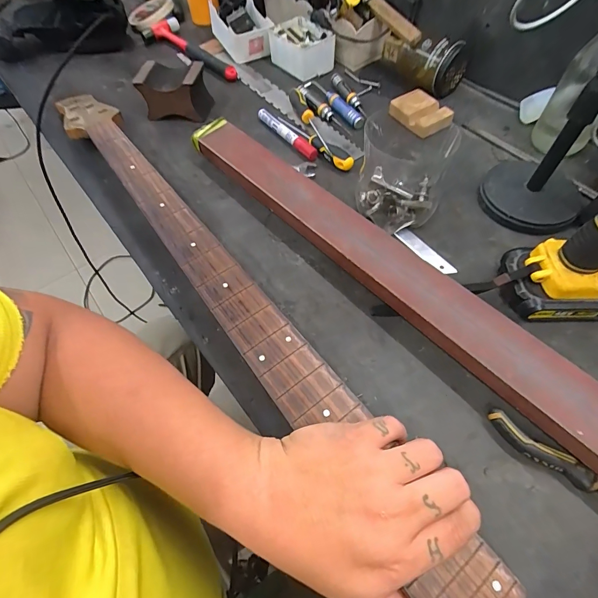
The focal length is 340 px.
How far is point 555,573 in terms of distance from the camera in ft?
0.795

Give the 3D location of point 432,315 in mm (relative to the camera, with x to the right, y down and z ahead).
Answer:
(119, 15, 304)

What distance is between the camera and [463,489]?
0.223m

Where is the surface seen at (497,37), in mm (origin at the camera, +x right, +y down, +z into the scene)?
(276, -363, 473)

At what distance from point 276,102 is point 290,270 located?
0.323m

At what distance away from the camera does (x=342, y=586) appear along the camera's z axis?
0.211 metres

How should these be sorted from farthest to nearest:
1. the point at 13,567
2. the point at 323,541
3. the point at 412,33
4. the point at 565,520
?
the point at 412,33
the point at 565,520
the point at 323,541
the point at 13,567

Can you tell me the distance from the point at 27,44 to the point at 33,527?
36.37 inches

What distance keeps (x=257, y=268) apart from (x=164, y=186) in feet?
0.502

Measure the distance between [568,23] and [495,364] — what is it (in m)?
0.459

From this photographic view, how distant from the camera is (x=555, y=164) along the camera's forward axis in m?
0.373

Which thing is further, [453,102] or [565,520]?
[453,102]

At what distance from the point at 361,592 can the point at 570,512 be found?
0.579ft

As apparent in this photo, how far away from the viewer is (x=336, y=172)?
1.518 ft

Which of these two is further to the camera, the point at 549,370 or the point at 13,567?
the point at 549,370

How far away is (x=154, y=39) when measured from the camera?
2.222 ft

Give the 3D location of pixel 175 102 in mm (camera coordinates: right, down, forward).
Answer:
(-185, -295, 511)

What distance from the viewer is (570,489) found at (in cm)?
26.7

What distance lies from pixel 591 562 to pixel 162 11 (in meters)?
1.000

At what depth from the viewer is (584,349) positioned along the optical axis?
0.323 meters

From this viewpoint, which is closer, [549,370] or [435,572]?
[435,572]

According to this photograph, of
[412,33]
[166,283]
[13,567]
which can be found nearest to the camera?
[13,567]

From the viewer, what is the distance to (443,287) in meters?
0.316
